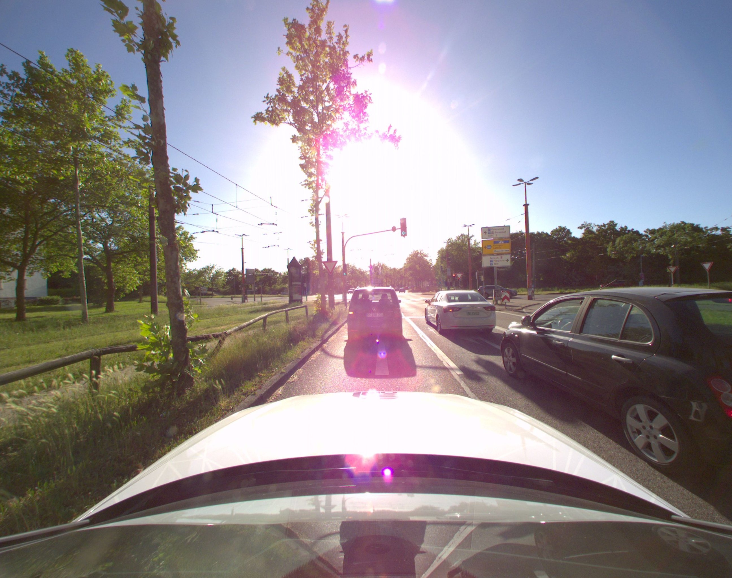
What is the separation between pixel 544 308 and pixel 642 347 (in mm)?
1589

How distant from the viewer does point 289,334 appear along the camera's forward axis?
754cm

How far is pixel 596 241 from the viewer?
60.6m

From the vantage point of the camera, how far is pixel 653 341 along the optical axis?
244cm

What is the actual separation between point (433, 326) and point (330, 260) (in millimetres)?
6721

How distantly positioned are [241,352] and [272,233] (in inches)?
748

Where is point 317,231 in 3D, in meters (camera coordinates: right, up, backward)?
(-2.45, 2.55, -12.52)

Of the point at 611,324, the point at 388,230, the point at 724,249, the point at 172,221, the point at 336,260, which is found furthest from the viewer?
the point at 724,249

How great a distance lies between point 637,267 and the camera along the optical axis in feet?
184

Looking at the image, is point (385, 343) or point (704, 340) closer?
point (704, 340)

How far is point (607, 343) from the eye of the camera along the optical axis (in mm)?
2856

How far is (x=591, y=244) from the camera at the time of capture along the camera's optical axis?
6397 centimetres

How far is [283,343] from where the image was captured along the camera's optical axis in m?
7.00

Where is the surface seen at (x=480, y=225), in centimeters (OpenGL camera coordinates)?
(896, 504, -2249)

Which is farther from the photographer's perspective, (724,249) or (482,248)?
(724,249)

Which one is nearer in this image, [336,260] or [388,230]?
[336,260]

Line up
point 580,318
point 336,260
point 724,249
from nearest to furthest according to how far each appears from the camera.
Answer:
point 580,318, point 336,260, point 724,249

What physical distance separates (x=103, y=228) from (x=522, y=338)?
34.0 meters

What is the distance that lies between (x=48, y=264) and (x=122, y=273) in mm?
8491

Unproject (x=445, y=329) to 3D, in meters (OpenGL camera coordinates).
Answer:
(2.46, -1.38, -9.07)

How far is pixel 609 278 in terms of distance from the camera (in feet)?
189

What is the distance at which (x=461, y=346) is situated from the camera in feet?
23.2

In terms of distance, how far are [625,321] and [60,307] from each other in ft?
160
